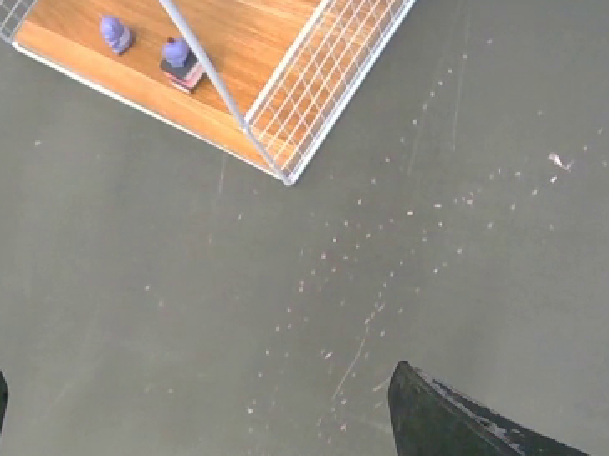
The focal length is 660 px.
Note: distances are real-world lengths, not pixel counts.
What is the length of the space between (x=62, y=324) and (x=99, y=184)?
0.11 m

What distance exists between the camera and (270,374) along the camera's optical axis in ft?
1.27

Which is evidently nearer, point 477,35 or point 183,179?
point 477,35

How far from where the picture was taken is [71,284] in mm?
451

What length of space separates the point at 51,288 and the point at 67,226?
0.157ft

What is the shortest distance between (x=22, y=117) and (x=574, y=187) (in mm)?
407

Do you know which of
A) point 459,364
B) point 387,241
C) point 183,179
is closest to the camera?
point 459,364

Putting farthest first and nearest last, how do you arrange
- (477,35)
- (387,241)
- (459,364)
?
(477,35) > (387,241) > (459,364)

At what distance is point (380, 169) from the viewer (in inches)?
16.15

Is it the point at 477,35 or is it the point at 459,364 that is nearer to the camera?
the point at 459,364

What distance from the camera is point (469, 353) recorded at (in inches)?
14.11

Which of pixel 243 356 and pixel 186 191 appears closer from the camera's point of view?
pixel 243 356

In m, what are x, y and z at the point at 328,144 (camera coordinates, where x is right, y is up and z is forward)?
(0.014, 0.052, 0.427)

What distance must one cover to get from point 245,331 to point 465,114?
0.18m

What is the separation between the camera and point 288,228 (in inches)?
16.35

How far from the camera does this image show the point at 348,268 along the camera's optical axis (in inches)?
15.54

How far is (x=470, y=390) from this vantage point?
1.154ft

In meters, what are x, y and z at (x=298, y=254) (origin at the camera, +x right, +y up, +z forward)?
(-0.004, -0.017, 0.407)

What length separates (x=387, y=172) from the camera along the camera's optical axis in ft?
1.34

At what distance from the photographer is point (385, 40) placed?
437 millimetres

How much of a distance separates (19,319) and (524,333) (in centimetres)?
33.8

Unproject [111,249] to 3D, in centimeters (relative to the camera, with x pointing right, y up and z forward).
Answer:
(-13.6, -1.5, 45.1)

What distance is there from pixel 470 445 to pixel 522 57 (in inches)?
13.51
